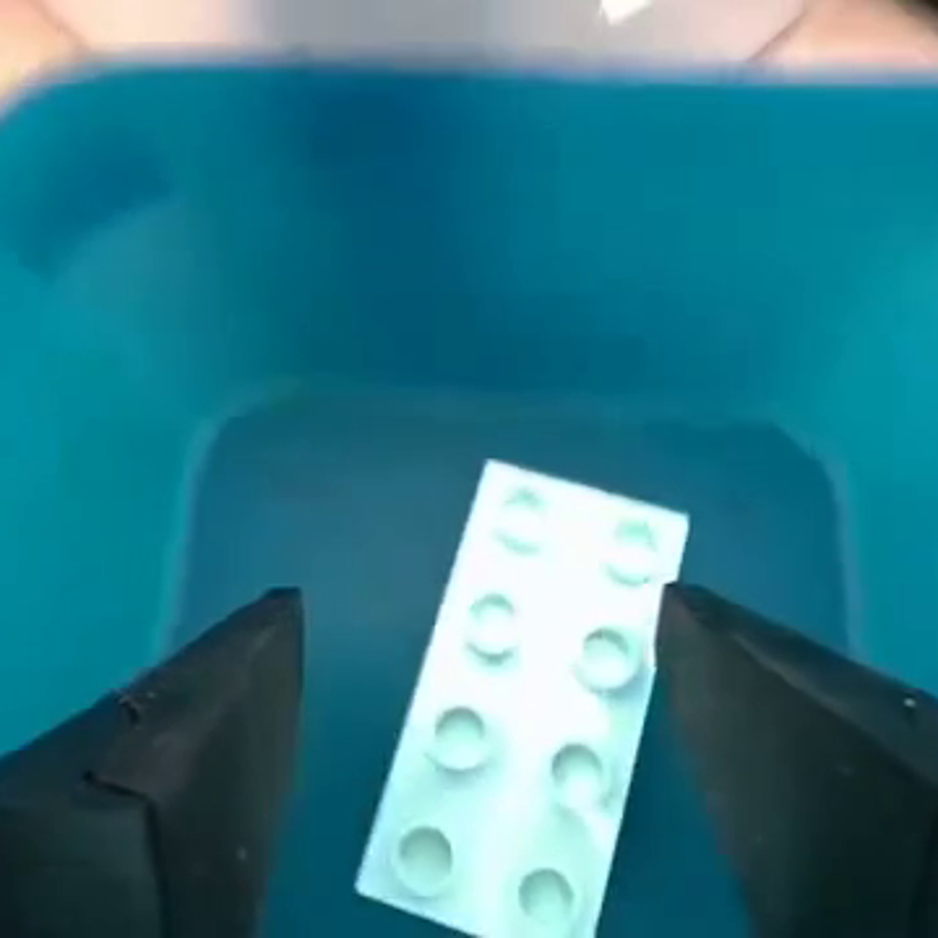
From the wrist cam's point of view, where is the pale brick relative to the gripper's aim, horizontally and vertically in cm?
0.8 centimetres to the right; 1.5 centimetres down
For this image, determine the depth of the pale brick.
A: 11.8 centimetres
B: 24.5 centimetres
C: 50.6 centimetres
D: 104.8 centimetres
A
